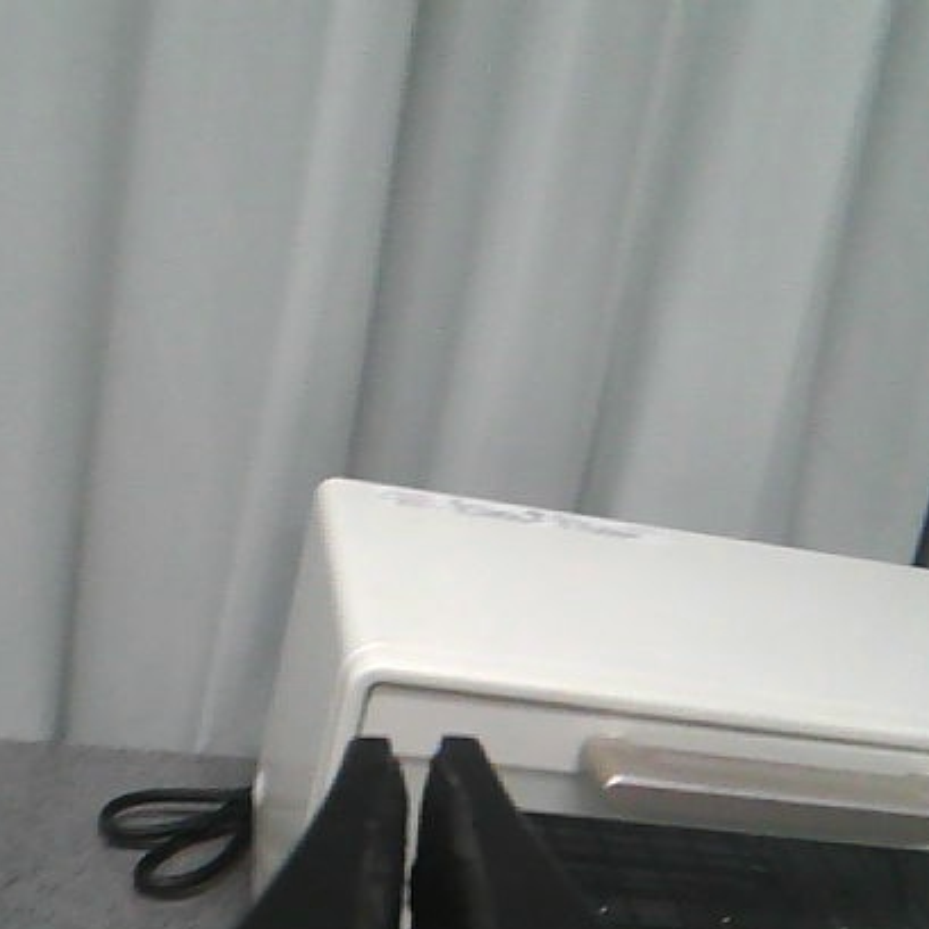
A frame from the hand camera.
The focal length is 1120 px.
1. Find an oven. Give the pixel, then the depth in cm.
689,684, 38.4cm
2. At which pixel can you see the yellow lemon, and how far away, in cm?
No yellow lemon in view, so I can't say.
